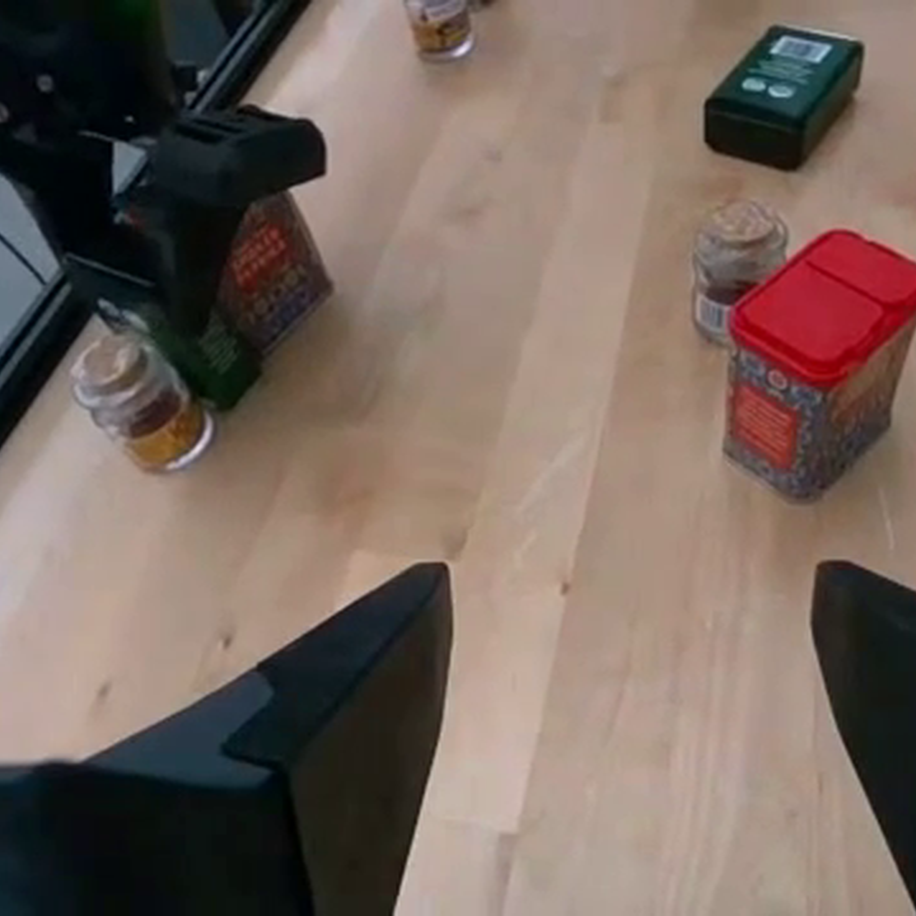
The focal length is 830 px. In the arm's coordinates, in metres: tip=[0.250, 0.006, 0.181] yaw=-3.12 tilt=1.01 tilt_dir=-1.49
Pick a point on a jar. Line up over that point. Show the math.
Jar: pixel (131, 393)
Spot straight below the gripper: (647, 890)
Gap right in the picture ≈ -0.205 m
Gap up in the picture ≈ 0.188 m
Picture right, in the arm's axes = (cos(yaw), sin(yaw)) = (cos(-3.12), sin(-3.12)) = (-1.000, -0.022)
Picture up, in the arm's axes = (-sin(yaw), cos(yaw)) = (0.022, -1.000)
Move = gap right × picture right + gap up × picture up = -0.205 × (-1.000, -0.022) + 0.188 × (0.022, -1.000) = (0.209, -0.183) m
Goal = tip + move = (0.250, 0.006) + (0.209, -0.183) = (0.459, -0.177) m
Length of the move = √(0.209² + (-0.183)²) = 0.278 m
Lined up before moving (within 0.02 m)? 0.278 ≥ 0.02, so no
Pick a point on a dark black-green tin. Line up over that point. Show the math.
Dark black-green tin: pixel (782, 97)
Spot straight below the gripper: (647, 890)
Gap right in the picture ≈ 0.099 m
Gap up in the picture ≈ 0.366 m
Picture right, in the arm's axes = (cos(yaw), sin(yaw)) = (cos(-3.12), sin(-3.12)) = (-1.000, -0.022)
Picture up, in the arm's axes = (-sin(yaw), cos(yaw)) = (0.022, -1.000)
Move = gap right × picture right + gap up × picture up = 0.099 × (-1.000, -0.022) + 0.366 × (0.022, -1.000) = (-0.091, -0.368) m
Goal = tip + move = (0.250, 0.006) + (-0.091, -0.368) = (0.159, -0.362) m
Length of the move = √((-0.091)² + (-0.368)²) = 0.379 m
Lined up before moving (within 0.02 m)? 0.379 ≥ 0.02, so no
